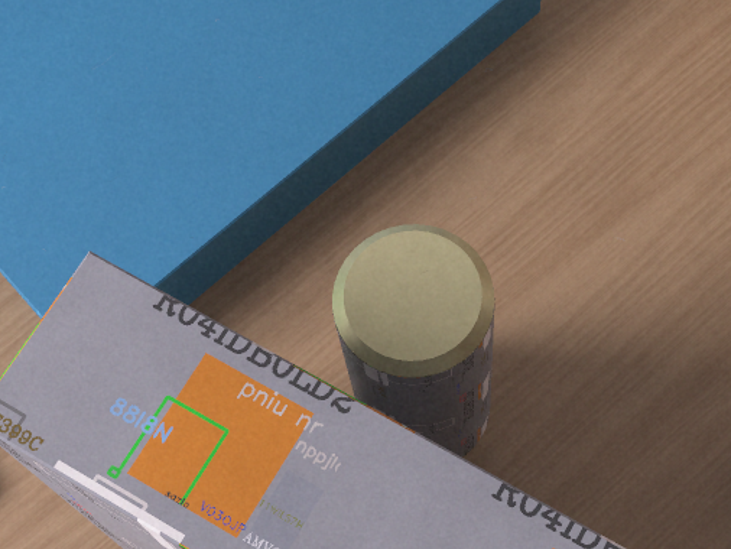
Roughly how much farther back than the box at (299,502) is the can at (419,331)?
Close to 7.8 centimetres.

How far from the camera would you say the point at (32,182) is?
About 60.3 centimetres.

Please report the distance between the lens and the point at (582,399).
59.4 centimetres or so.

